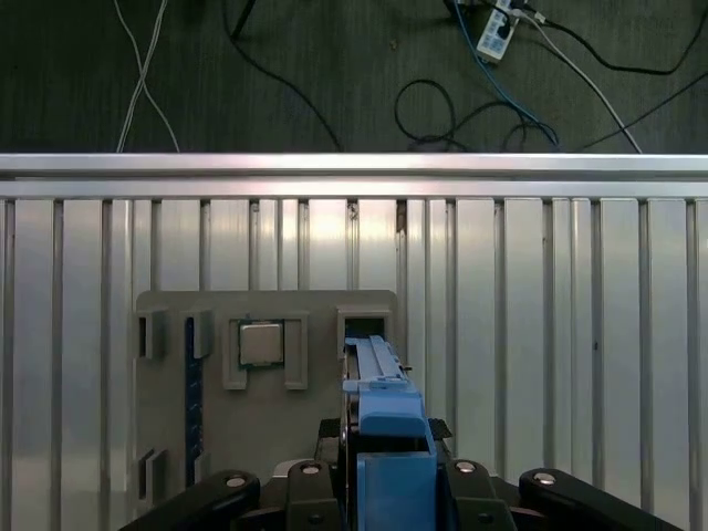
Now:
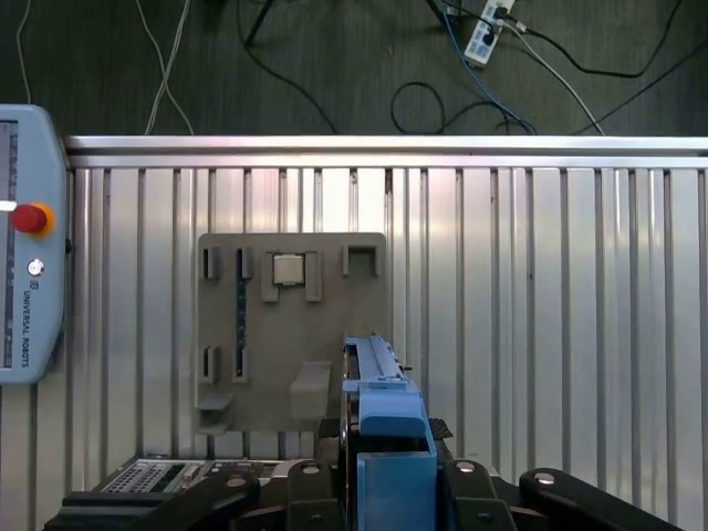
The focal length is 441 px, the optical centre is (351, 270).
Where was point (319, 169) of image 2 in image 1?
[304, 200]
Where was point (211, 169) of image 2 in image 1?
[155, 201]
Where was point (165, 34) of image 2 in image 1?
[142, 26]
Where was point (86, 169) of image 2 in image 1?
out of view
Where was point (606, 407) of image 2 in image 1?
out of view
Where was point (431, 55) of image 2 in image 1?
[440, 50]
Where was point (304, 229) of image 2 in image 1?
[285, 283]
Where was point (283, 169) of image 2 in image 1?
[255, 200]
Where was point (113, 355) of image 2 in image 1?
[18, 459]
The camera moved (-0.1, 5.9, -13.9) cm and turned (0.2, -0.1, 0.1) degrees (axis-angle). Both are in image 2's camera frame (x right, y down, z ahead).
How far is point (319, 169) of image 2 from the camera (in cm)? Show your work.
Same point in image 1: (304, 200)
Lens distortion: small
Corrected for the turn = (304, 200) rotated by (-0.2, 0.1, -0.1) degrees = (305, 202)
Shift in y = 202 − 169 = 33 px
Pixels from centre = 202 − 270 = -68 px
Depth = (focal length × move down − pixels from centre × move ahead) ÷ shift = (441 × 5.9 − (-68) × (-13.9)) ÷ 33 = (2601.9 − 945.2) ÷ 33 = 1656.7 ÷ 33 = 50.2 cm
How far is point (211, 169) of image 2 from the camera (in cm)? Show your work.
Same point in image 1: (155, 201)
Lens distortion: small
Corrected for the turn = (155, 201) rotated by (-0.2, 0.1, -0.1) degrees = (156, 203)
Shift in x = 156 − 211 = -55 px
Pixels from centre = 156 − 351 = -195 px
Depth = (focal length × move right − pixels from centre × move ahead) ÷ shift = (441 × (-0.1) − (-195) × (-13.9)) ÷ (-55) = (-44.1 − 2710.5) ÷ (-55) = -2754.6 ÷ (-55) = 50.1 cm
